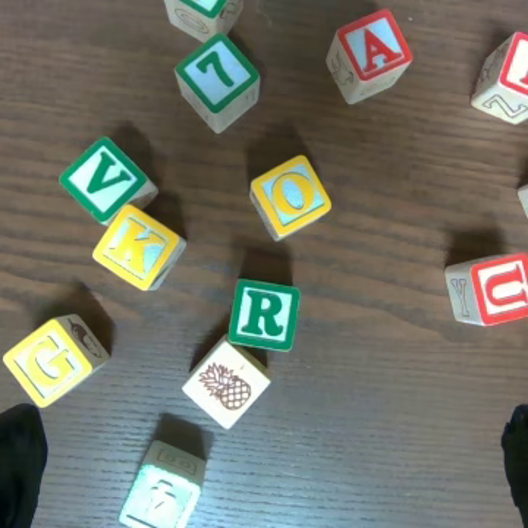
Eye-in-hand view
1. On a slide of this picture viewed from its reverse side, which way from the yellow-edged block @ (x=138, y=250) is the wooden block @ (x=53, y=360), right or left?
Right.
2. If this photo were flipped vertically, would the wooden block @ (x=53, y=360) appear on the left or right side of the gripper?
Left.
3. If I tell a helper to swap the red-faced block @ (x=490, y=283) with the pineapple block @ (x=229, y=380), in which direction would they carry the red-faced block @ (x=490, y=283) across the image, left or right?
Left.
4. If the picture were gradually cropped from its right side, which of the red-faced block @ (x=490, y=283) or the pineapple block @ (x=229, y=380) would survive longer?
The pineapple block.
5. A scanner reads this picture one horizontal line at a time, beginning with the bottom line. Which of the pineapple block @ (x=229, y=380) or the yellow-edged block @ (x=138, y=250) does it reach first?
The pineapple block.
